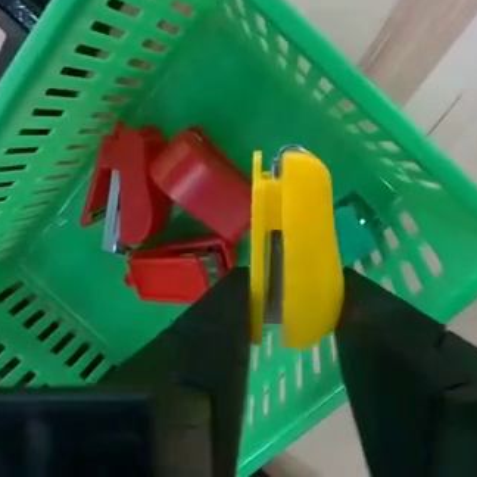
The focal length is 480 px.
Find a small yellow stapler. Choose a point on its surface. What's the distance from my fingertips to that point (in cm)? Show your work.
Where the fingertips would meet: at (297, 299), depth ≈ 11.0 cm
Small yellow stapler: at (295, 248), depth ≈ 8.9 cm
Forward = object depth − fingertip depth = 8.9 − 11.0 = -2.1 cm
Right of the fingertips ≈ -0.2 cm
Down from the fingertips ≈ -1.3 cm
Straight-line distance = √(forward² + right² + down²) = √((-2.1)² + (-0.2)² + (-1.3)²) = 2.5 cm
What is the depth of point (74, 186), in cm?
17.1
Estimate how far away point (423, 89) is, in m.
0.148
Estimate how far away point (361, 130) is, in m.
0.124
